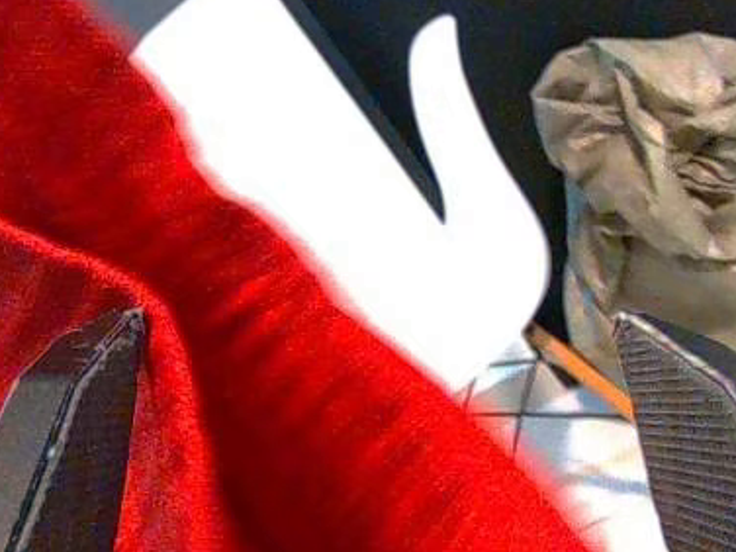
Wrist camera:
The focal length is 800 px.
Tell me the distance between the camera and pixel (641,235). Give it in centimetres.
Answer: 107.2
At what distance from the camera does pixel (104,488) appear, in centimetres?
Answer: 8.9
Estimate the camera's range to pixel (537,235). Give it in centimetres.
Answer: 94.1
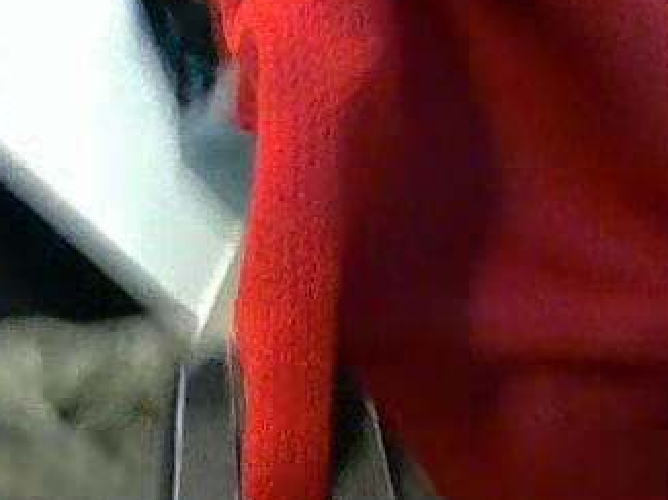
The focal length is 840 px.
Tell me the distance between the camera and pixel (492,371). Give it in centimetres.
Answer: 11.1
At what distance from the camera does pixel (652,218) appear, in centimetres?
Answer: 10.6
Estimate the camera's range to pixel (314,117). Give it in centimetres.
Answer: 7.7
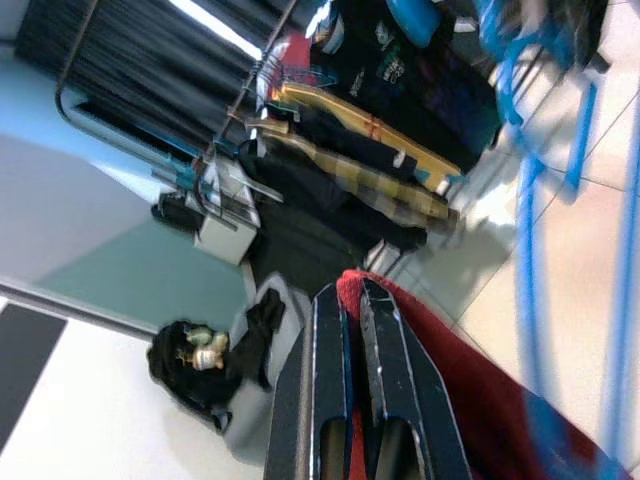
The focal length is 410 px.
Tell me the distance between the camera and pixel (371,128). Give it in centimetres.
Answer: 110.7
At what distance from the camera does pixel (389,310) appear, in centimetres?
Answer: 8.2
Estimate the camera's range to pixel (421,223). Give it in centimetres.
Answer: 122.8
